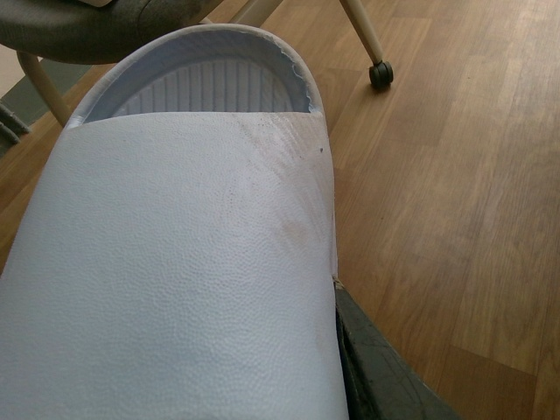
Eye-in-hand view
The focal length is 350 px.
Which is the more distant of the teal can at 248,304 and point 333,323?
The camera can't see the teal can from here.
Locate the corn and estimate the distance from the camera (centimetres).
This photo doesn't show any corn.
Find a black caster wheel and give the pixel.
380,74
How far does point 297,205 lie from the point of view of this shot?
7.3 cm.
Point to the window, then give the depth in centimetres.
I can't see the window here.
